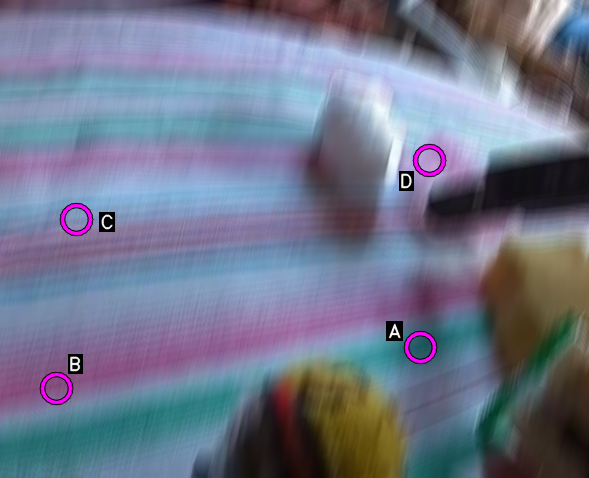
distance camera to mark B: 4.7 in.
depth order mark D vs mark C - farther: Mark D.
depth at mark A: 7.4 in.
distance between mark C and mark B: 2.6 in.
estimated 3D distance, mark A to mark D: 4.8 in.
